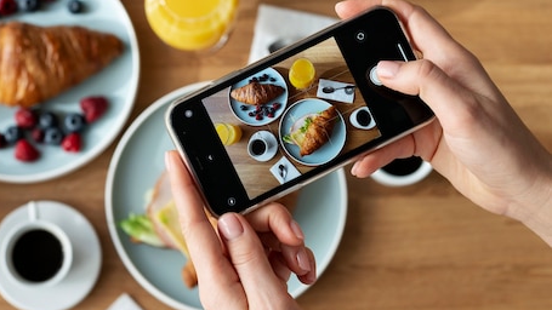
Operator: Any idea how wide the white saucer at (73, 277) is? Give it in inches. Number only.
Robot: 5
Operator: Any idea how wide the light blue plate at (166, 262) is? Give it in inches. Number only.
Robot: 10
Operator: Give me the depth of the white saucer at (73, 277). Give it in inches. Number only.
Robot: 44
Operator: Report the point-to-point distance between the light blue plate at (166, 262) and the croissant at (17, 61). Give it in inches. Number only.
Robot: 10
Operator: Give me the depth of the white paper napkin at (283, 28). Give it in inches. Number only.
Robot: 45
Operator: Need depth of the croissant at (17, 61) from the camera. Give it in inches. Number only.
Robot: 44
